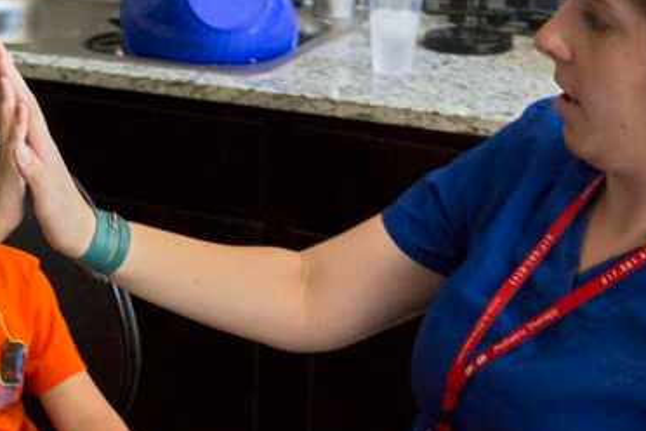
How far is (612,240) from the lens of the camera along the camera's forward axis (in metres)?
1.27

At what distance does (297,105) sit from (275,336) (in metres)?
0.75

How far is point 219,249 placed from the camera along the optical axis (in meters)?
1.50

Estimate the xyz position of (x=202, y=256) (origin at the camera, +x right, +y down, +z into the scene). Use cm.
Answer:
(-14, 5, 147)

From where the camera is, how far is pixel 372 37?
2.29 meters

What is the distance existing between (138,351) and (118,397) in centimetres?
7

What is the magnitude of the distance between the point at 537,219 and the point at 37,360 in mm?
632

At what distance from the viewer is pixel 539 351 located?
122 cm

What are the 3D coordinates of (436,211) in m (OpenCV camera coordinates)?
(0.13, 0.00, 1.47)

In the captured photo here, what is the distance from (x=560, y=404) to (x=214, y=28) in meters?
1.31

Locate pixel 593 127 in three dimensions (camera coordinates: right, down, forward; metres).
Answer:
(0.24, -0.08, 1.21)

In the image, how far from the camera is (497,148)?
1.47m

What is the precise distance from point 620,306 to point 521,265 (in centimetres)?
14

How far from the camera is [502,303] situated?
129cm

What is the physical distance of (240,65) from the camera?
2.34 m

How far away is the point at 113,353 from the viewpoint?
1648 millimetres

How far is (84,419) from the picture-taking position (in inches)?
62.6

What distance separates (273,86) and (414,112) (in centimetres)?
26
